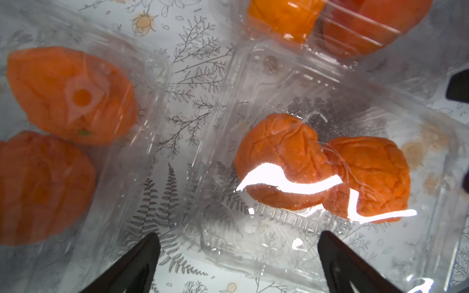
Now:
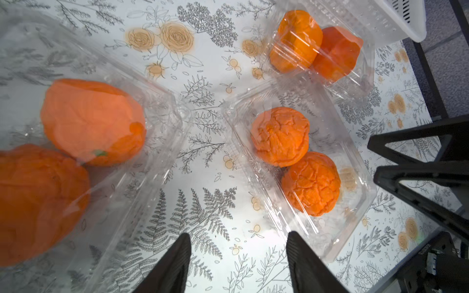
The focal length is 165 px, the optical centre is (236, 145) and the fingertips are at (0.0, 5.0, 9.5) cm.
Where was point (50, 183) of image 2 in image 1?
[36, 170]
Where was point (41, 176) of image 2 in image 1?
[25, 164]
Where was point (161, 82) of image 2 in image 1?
[149, 38]
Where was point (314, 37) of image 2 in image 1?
out of view
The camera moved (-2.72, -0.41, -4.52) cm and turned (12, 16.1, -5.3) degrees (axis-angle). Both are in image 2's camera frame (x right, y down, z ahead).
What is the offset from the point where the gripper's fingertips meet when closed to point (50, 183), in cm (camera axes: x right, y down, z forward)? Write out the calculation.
Same point in image 1: (36, 170)
Lens distortion: small
Corrected for the turn = (36, 170) rotated by (-12, -16.1, 5.3) degrees = (-174, 200)
Parallax in x = -174 − 50 = -224 px
Pixels from centre = -174 − 236 = -410 px
Depth = (focal length × move right − pixels from centre × move ahead) / parallax = (165 × (-2.72) − (-410) × (-4.52)) / (-224) = (-448.8 − 1853.2) / (-224) = -2302 / (-224) = 10.3 cm
Right of the camera ≈ -11.7 cm
Down from the camera ≈ 2.2 cm
Offset = (right, down, depth) − fingertips = (-11.7, 2.2, 10.3) − (0.0, 5.0, 9.5) = (-11.7, -2.8, 0.8) cm
Would the fingertips close on that exact spot? no
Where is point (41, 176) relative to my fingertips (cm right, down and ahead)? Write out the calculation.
Same point in image 1: (25, 164)
Lens distortion: small
Corrected for the turn = (25, 164) rotated by (-12, -16.1, 5.3) degrees = (-199, 188)
Parallax in x = -199 − 41 = -240 px
Pixels from centre = -199 − 236 = -435 px
Depth = (focal length × move right − pixels from centre × move ahead) / parallax = (165 × (-2.72) − (-435) × (-4.52)) / (-240) = (-448.8 − 1966.2) / (-240) = -2415 / (-240) = 10.1 cm
Right of the camera = (x − centre x) × depth / focal length = (41 − 236) × 10.1 / 165 = -11.9 cm
Down from the camera = (y − centre y) × depth / focal length = (176 − 145) × 10.1 / 165 = 1.9 cm
Offset = (right, down, depth) − fingertips = (-11.9, 1.9, 10.1) − (0.0, 5.0, 9.5) = (-11.9, -3.1, 0.6) cm
Would the fingertips close on that exact spot? no
